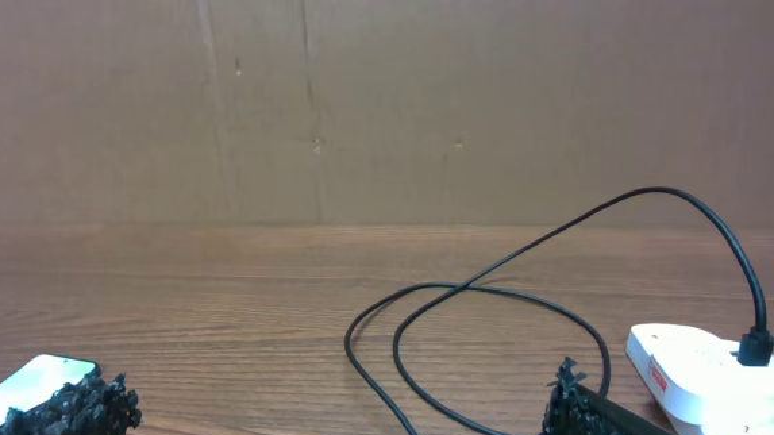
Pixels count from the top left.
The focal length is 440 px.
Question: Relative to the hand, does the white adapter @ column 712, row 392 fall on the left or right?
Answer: right

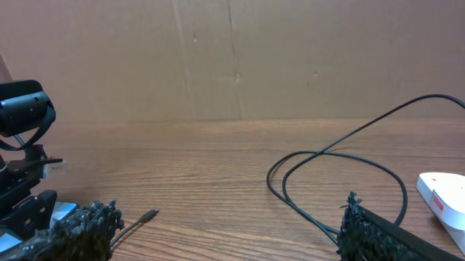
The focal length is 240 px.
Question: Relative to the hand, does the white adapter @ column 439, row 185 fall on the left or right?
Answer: right

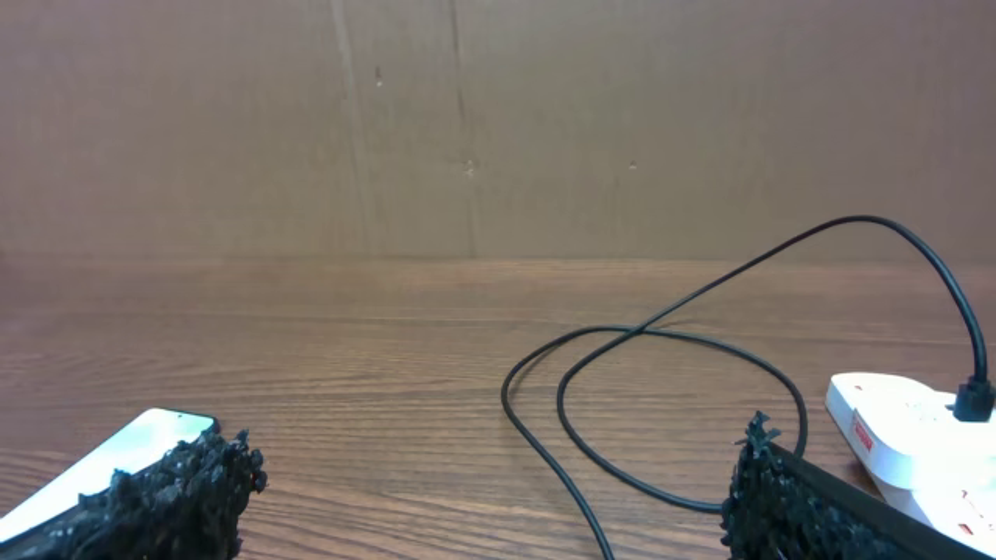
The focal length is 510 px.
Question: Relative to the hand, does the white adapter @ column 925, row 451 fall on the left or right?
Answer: right

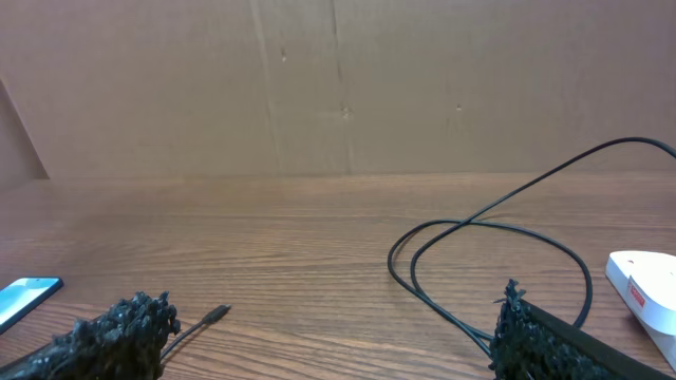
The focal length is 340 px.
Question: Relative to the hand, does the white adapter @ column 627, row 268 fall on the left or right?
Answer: right

